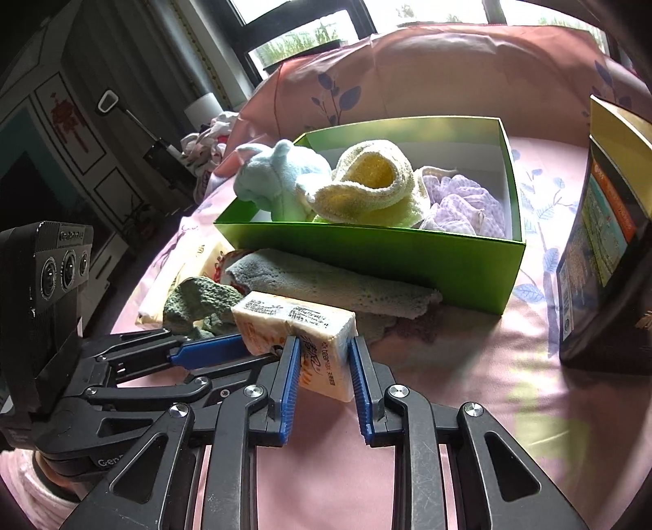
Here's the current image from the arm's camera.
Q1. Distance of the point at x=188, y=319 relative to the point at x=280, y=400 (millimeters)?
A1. 151

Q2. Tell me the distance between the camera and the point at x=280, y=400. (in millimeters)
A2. 76

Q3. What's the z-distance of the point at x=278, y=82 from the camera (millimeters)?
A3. 465

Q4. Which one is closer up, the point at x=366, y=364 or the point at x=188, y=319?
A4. point at x=366, y=364

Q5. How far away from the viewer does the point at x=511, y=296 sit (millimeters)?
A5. 150

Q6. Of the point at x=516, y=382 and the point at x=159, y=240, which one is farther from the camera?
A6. point at x=159, y=240

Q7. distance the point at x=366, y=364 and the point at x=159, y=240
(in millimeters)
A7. 2162

